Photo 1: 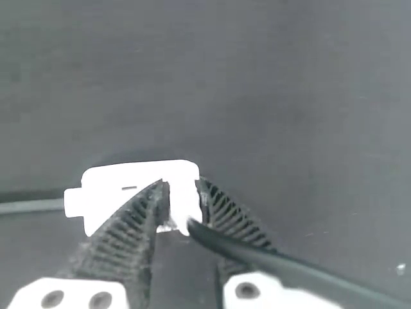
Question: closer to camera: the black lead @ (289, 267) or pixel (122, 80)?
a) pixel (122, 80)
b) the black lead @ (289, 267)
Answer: b

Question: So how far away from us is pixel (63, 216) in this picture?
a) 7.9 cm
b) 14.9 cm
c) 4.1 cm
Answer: b

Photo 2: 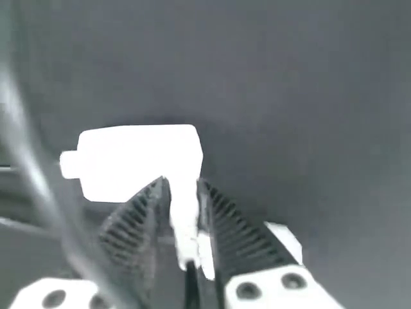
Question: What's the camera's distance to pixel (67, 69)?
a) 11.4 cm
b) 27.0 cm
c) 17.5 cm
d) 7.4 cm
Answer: a

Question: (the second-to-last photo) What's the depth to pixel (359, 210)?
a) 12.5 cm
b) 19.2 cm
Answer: b

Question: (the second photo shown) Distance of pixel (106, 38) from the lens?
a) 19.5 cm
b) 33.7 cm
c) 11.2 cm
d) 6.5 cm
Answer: c

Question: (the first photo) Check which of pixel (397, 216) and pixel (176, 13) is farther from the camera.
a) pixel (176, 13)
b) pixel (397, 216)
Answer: b

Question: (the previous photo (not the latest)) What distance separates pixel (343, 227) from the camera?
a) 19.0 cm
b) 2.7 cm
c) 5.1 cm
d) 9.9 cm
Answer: a

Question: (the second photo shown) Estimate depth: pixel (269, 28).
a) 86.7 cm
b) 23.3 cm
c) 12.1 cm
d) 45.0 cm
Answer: c

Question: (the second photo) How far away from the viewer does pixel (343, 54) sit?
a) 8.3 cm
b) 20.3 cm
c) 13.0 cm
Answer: c

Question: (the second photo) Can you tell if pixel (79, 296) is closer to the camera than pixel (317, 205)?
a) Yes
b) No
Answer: a

